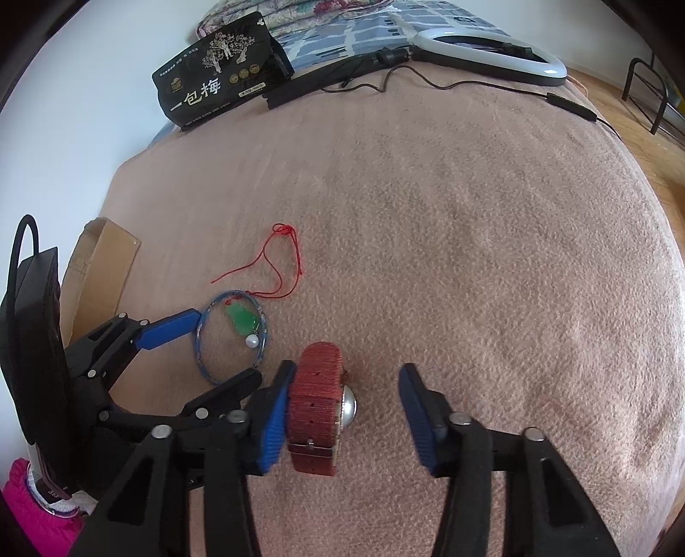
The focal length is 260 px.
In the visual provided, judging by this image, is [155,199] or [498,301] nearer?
[498,301]

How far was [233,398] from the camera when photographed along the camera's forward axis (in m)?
0.136

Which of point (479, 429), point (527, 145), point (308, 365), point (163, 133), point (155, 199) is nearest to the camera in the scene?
point (479, 429)

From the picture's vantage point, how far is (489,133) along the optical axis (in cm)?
17.3

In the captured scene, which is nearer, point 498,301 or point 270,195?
point 498,301

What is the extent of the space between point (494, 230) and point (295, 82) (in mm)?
314

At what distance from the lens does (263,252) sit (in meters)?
0.191

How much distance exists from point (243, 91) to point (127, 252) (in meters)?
0.301

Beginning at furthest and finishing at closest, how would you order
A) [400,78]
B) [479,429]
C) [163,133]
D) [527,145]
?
[163,133] → [400,78] → [527,145] → [479,429]

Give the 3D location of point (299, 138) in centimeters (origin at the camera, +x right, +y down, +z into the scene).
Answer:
(-4.7, -16.5, 23.5)

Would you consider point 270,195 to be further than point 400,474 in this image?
Yes

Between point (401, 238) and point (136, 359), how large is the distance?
274 mm

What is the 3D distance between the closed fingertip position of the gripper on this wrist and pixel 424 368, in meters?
0.042

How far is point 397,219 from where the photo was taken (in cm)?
16.8

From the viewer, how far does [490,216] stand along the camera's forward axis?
14.9cm

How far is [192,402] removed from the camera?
0.384ft

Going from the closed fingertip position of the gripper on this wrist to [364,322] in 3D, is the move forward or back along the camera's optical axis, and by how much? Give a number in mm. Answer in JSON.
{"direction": "forward", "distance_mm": 22}

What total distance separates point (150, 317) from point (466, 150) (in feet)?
1.081

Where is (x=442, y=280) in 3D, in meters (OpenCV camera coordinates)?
(0.057, -0.010, 0.146)

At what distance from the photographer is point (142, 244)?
26.8 cm

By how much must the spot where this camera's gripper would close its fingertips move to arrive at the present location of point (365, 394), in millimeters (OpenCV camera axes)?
(10, 17, 9)

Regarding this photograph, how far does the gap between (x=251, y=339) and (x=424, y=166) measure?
7.00 inches

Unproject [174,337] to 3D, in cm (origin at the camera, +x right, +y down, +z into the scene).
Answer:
(-13.3, 3.1, 17.3)

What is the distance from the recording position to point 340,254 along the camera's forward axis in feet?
0.562

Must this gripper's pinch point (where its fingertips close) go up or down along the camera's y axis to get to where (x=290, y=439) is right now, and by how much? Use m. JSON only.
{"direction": "down", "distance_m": 0.019}

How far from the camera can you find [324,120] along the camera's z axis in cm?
23.7

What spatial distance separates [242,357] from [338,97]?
0.301 meters
